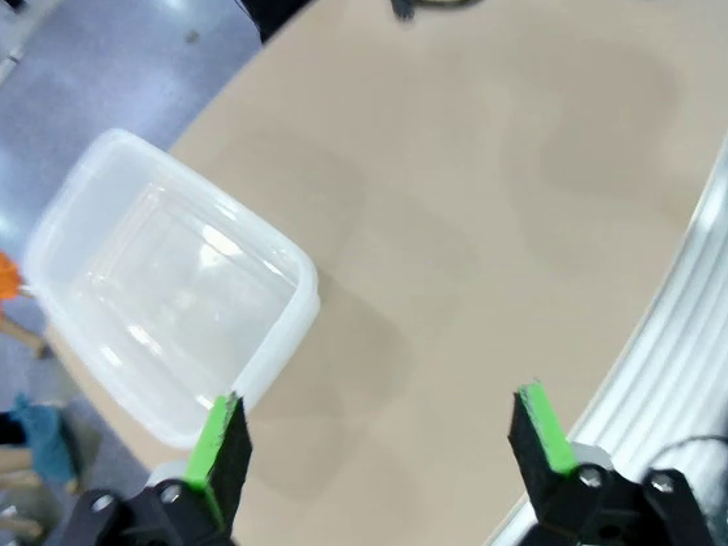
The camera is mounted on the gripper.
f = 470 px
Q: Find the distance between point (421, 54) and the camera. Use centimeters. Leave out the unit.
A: 57.2
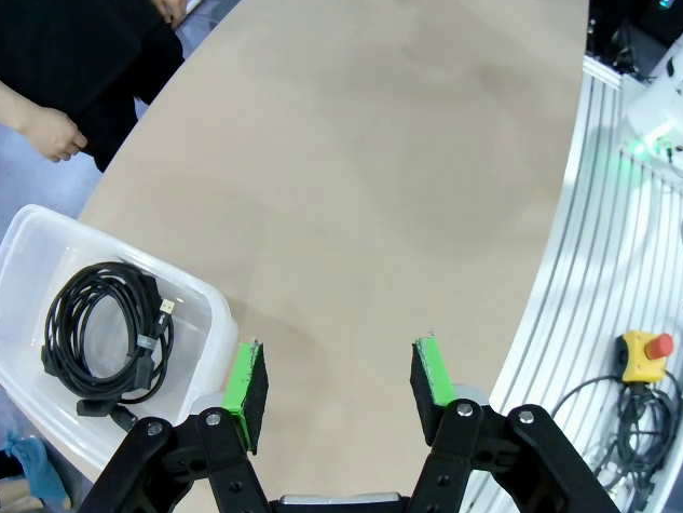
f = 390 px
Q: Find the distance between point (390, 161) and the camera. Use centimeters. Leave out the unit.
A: 48.0
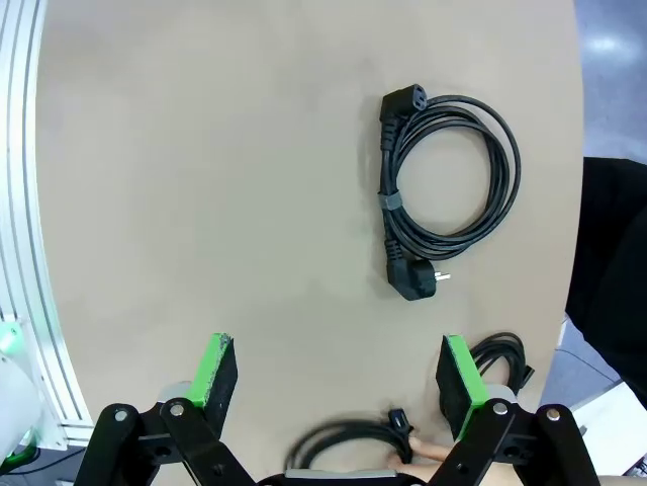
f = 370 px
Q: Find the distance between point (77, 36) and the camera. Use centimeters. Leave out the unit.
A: 21.9
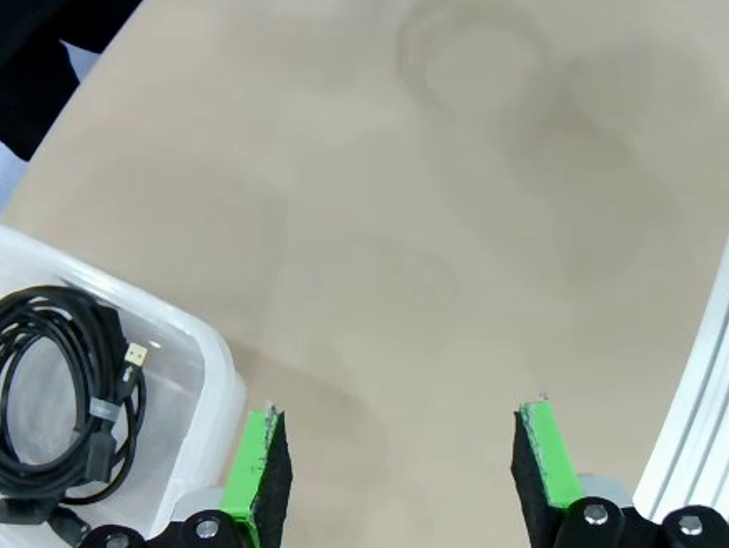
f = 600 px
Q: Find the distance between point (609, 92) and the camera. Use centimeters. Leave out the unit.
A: 47.3
